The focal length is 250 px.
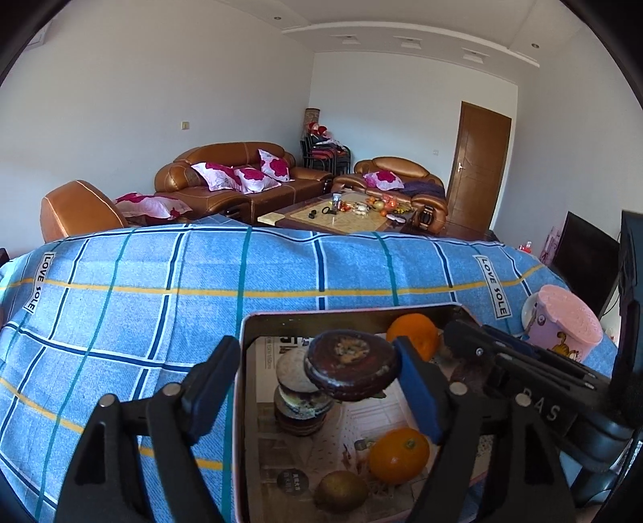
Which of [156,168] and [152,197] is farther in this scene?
[156,168]

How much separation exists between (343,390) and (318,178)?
3267 mm

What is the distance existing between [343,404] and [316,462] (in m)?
0.051

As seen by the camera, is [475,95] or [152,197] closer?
[152,197]

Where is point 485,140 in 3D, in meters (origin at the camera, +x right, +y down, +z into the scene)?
(2.730, -2.151, 2.767)

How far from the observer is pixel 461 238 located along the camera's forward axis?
10.036 feet

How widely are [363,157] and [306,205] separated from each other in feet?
8.623

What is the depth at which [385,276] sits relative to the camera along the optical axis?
25.7 centimetres

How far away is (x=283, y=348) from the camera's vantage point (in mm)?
194

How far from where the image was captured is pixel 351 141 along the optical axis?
12.112ft

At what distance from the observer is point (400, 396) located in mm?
169

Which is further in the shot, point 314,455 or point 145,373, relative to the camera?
point 145,373

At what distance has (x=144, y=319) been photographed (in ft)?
0.647

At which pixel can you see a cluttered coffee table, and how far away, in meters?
(346, 213), 1.631 meters

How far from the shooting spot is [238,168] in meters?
2.244

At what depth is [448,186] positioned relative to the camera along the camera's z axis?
338.3 cm

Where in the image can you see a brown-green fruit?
[342, 491]

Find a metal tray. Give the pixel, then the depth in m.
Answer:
(322, 316), 0.187 m

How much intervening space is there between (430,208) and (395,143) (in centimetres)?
150.4

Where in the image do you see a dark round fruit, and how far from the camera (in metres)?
(352, 364), 0.096 metres

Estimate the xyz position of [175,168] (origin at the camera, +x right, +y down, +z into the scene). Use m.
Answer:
(-1.293, -0.994, 1.870)
